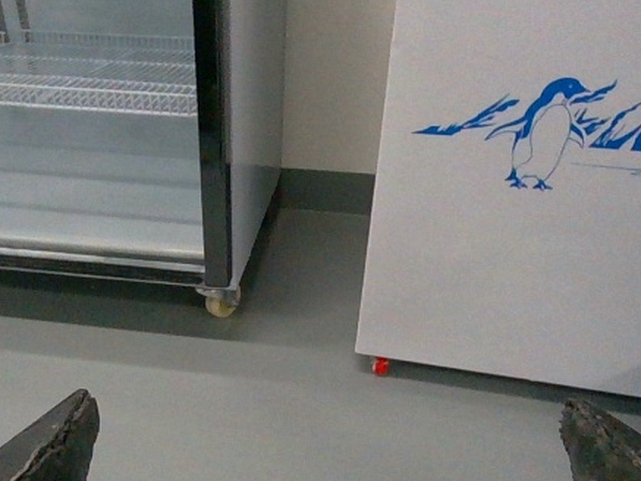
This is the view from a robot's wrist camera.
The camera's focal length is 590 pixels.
[request] Is the spot at pixel column 547, row 97 nearer than 0.3 m to the camera or not?
[reply] no
[request] please estimate depth for the spot at pixel column 481, row 206
Measure in metres.
[reply] 0.722
[request] Which one's nearer, the spot at pixel column 407, row 163 or the spot at pixel column 68, row 423?
[reply] spot at pixel column 68, row 423
[request] Using depth, how far is the spot at pixel column 87, row 446 from the spot at pixel column 68, row 423 in metres?
[reply] 0.010
[request] what is distance of the spot at pixel column 87, row 446 to the camera
Measure in metres.
[reply] 0.090
[request] Can you tell how far the spot at pixel column 404, row 35 is from the camera in metres?
[reply] 0.666
[request] Give me the depth of the spot at pixel column 489, row 40. Measure in metres.
[reply] 0.659
